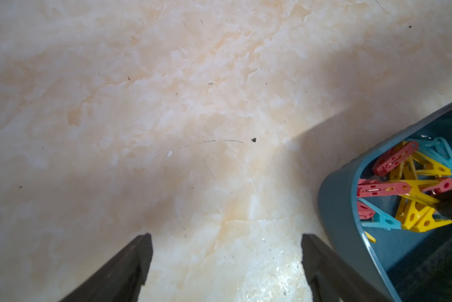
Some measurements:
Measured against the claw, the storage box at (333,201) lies right.
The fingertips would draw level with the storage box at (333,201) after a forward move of 0.06 m.
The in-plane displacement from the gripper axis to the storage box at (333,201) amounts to 0.11 m to the right and 0.03 m down.
